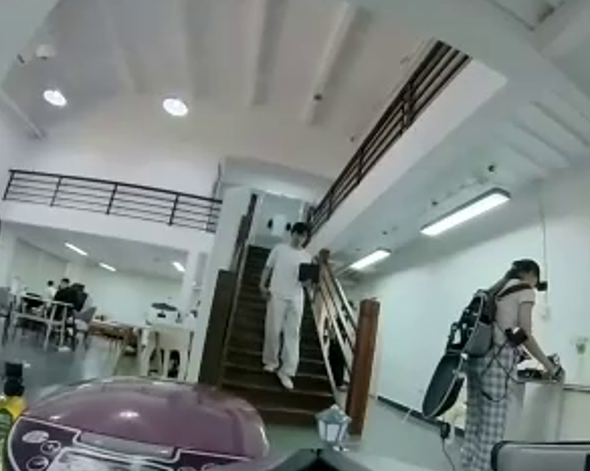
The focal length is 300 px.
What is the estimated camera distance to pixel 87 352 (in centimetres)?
429.7

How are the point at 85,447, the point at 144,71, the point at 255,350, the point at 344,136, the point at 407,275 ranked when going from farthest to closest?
the point at 344,136
the point at 144,71
the point at 407,275
the point at 255,350
the point at 85,447

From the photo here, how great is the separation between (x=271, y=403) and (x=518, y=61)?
10.586 ft

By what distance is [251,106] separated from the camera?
7694mm

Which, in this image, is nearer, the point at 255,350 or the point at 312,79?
the point at 255,350

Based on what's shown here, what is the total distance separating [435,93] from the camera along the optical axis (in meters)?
2.61

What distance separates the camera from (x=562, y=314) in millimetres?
1906

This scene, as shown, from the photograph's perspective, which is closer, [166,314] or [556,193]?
[556,193]

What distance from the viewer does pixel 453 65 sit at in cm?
240.6

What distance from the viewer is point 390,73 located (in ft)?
19.64

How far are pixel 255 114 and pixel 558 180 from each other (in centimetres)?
680.4

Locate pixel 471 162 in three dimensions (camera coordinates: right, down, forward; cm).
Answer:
(158.8, -71.6, 257.5)

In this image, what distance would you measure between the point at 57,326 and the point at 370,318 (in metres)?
4.94

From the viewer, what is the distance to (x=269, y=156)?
7487 millimetres

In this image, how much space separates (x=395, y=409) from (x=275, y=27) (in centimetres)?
704.1

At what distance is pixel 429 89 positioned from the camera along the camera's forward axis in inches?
110.00

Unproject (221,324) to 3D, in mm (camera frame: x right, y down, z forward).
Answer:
(-657, 765, 2565)

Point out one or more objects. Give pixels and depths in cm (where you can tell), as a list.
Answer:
- rice cooker (124, 437)
- stairs (245, 344): 342.8 cm
